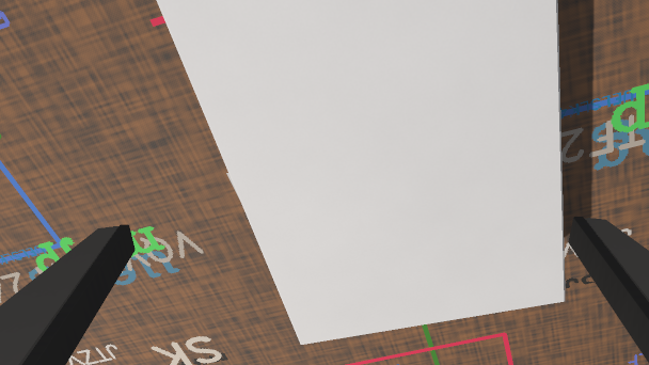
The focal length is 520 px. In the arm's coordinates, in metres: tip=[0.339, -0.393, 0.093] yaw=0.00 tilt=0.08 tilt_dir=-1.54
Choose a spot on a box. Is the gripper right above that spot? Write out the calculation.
Box: pixel (377, 99)
Going straight down, the gripper lands at: (347, 105)
Error right in the image ≈ 0.009 m
Error up in the image ≈ 0.002 m
Image right, in the arm's axes = (cos(yaw), sin(yaw)) = (cos(0.00), sin(0.00)) = (1.000, 0.000)
Image up, in the arm's axes = (-sin(yaw), cos(yaw)) = (0.000, 1.000)
Move = error right · image right + error up · image up = 0.009 · (1.000, 0.000) + 0.002 · (0.000, 1.000) = (0.009, 0.002) m
New position = tip + move = (0.339, -0.393) + (0.009, 0.002) = (0.348, -0.391) m
Distance to move = √(0.009² + 0.002²) = 0.009 m
Lined up (within 0.02 m)? 0.009 < 0.02, so yes
